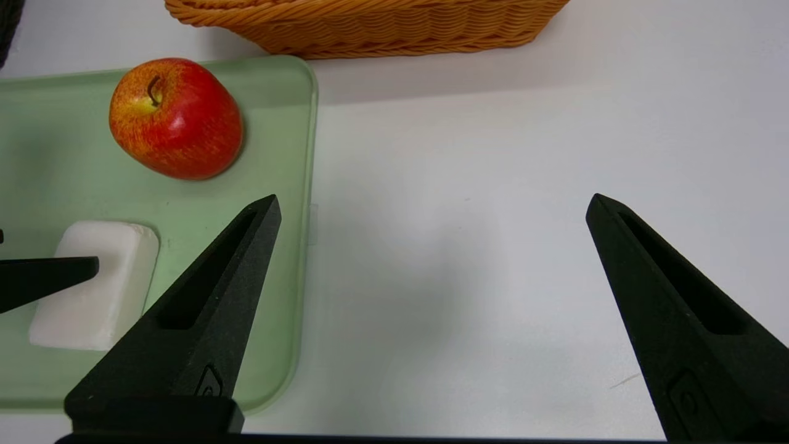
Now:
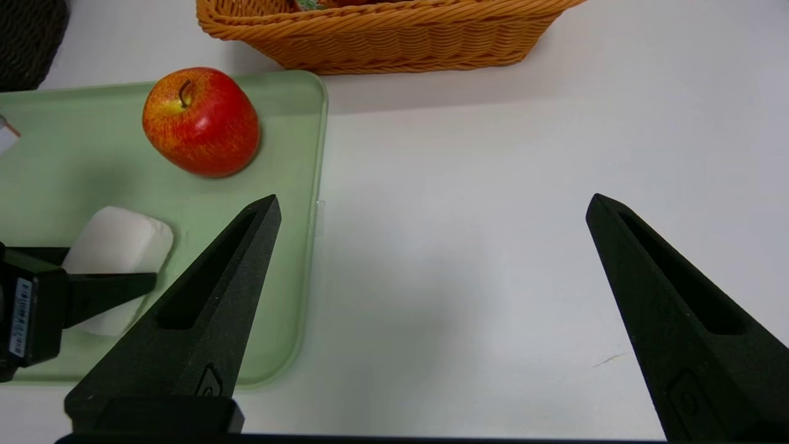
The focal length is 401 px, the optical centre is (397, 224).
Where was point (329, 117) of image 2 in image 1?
[320, 108]
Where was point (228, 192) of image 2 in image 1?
[213, 194]
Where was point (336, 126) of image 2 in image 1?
[328, 117]
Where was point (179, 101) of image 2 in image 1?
[148, 99]
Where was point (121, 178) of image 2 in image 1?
[95, 180]
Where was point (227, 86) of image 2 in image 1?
[202, 81]
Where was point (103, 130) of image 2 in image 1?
[73, 125]
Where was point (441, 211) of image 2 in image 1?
[444, 216]
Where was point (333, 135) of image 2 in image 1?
[325, 130]
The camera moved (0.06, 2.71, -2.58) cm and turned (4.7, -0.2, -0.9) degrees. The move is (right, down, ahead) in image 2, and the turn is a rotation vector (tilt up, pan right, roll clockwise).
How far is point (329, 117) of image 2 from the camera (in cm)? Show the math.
Same point in image 1: (320, 108)
Lens distortion: small
Without the rotation = (320, 108) rotated by (-4.7, 0.2, 0.9) degrees = (325, 142)
Disparity in y = 142 − 117 = 25 px
Pixels from centre = 142 − 224 = -82 px
Depth = (focal length × move down − pixels from centre × move ahead) ÷ disparity = (401 × 2.71 − (-82) × (-2.58)) ÷ 25 = (1086.71 − 211.56) ÷ 25 = 875.15 ÷ 25 = 35.0 cm
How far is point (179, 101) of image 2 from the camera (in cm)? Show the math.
Same point in image 1: (148, 99)
Lens distortion: small
Without the rotation = (148, 99) rotated by (-4.7, 0.2, 0.9) degrees = (157, 131)
Disparity in y = 131 − 101 = 30 px
Pixels from centre = 131 − 224 = -93 px
Depth = (focal length × move down − pixels from centre × move ahead) ÷ disparity = (401 × 2.71 − (-93) × (-2.58)) ÷ 30 = (1086.71 − 239.94) ÷ 30 = 846.77 ÷ 30 = 28.2 cm
